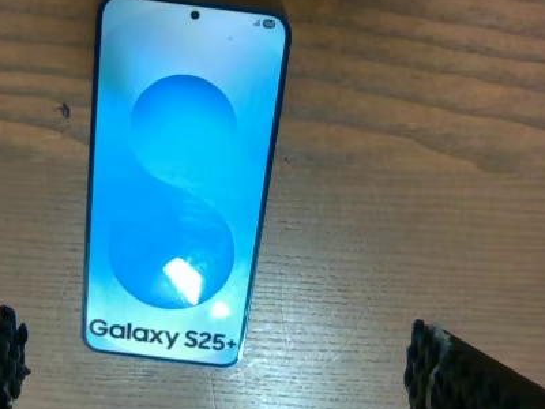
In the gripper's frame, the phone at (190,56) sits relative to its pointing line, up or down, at 4.4 cm up.
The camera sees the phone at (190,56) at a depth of 17.2 cm.
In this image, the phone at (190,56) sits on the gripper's left.
